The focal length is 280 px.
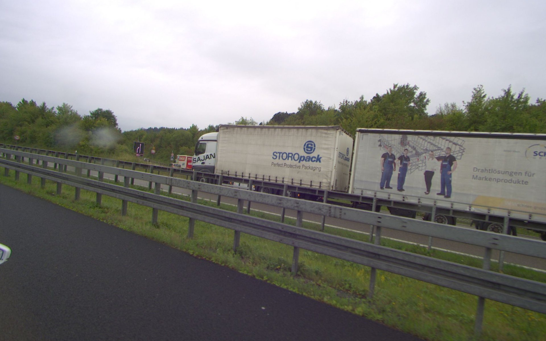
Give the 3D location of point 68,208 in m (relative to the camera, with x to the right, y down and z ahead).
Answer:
(-5.54, 0.78, 7.57)

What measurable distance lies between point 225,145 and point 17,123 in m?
72.4

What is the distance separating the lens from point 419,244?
671 centimetres

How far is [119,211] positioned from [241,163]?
29.9ft

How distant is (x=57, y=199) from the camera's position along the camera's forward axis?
27.4 ft

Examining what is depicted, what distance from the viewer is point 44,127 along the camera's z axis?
59.0 metres

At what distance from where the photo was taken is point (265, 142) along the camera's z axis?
52.2ft

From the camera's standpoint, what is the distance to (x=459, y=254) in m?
6.78

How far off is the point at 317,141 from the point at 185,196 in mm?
6939

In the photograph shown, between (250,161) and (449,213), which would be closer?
(449,213)

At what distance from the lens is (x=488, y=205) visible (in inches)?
417

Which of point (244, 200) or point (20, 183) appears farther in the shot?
point (20, 183)

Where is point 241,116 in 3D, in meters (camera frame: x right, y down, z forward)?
(-7.80, -14.23, 67.78)

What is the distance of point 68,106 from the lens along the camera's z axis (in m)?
74.9

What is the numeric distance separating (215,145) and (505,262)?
15238 millimetres

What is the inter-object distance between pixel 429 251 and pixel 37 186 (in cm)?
1342

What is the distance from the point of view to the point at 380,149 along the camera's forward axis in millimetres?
12718

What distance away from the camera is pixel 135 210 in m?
9.49

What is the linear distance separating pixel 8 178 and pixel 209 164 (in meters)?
9.44

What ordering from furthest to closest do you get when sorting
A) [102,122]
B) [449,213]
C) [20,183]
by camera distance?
[102,122] → [20,183] → [449,213]

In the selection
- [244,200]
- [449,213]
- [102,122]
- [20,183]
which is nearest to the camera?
[244,200]

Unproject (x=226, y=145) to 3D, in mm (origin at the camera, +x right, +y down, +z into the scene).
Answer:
(-2978, -1971, 17417)

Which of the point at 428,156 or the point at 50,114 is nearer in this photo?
the point at 428,156
